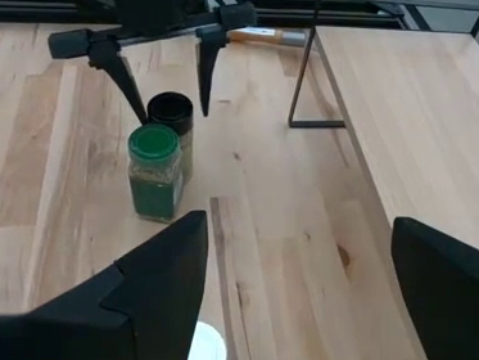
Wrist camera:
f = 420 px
Would taping a card over the right half of the image leave the green-lidded oregano jar at pixel x=154, y=169 mostly uncovered? Return JSON.
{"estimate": "yes"}
Which vertical edge of the frame is the closest one to the green-lidded oregano jar at pixel x=154, y=169, right or left? Return JSON.
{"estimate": "left"}
If you index the photo as a matrix with rows counted from the top, does the dark-lidded spice jar at pixel x=168, y=106 sit in an earlier row than the green-lidded oregano jar at pixel x=154, y=169? Return JSON.
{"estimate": "yes"}
